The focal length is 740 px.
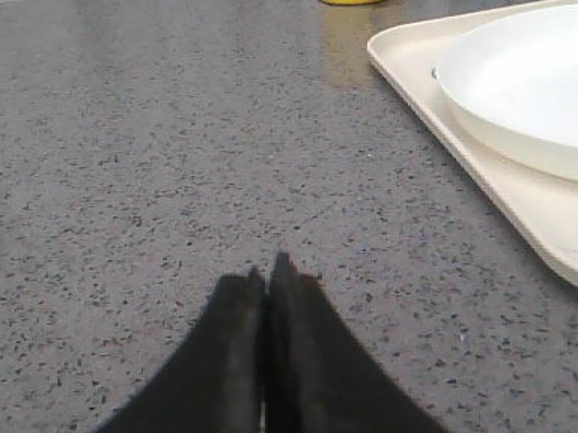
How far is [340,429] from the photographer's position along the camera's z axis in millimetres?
76

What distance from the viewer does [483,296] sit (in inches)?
9.31

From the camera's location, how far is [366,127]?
35.4 centimetres

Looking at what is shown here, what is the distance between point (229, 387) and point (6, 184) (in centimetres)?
28.7

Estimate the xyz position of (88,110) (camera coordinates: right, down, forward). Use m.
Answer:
(-0.114, -0.060, 0.411)

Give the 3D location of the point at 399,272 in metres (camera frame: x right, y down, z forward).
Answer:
(0.037, 0.019, 0.252)

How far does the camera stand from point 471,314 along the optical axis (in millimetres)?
229

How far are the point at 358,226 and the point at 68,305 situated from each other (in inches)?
4.25

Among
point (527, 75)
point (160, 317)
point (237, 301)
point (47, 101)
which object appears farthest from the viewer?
point (47, 101)

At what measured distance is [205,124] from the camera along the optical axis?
37.7 centimetres

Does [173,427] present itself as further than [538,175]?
No

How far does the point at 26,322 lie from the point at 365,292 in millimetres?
113

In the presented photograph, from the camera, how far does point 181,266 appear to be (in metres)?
0.27

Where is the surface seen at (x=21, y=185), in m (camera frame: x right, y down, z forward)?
(-0.123, -0.014, 0.338)

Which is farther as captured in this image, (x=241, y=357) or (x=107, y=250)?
(x=107, y=250)

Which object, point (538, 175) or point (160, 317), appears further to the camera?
point (538, 175)

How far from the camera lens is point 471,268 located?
9.81 inches

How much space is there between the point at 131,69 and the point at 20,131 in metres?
0.10

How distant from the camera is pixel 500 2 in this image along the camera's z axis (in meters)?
0.51

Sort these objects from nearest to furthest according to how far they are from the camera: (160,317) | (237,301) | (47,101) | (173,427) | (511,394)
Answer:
(173,427), (237,301), (511,394), (160,317), (47,101)

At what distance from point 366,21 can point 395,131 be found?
0.18 metres

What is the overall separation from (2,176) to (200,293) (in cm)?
15.0

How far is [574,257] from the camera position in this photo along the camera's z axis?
0.25 m
